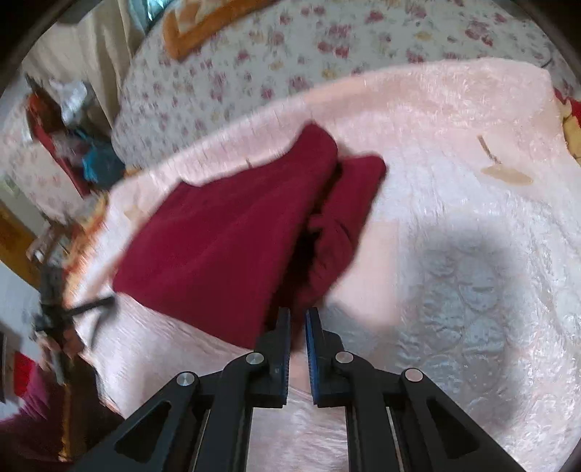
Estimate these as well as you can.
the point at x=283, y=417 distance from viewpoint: 12 cm
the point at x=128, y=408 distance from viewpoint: 18 cm
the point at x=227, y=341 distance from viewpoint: 15 cm
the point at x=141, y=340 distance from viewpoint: 23 cm
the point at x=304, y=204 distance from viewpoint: 17 cm
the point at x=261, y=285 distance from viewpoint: 15 cm
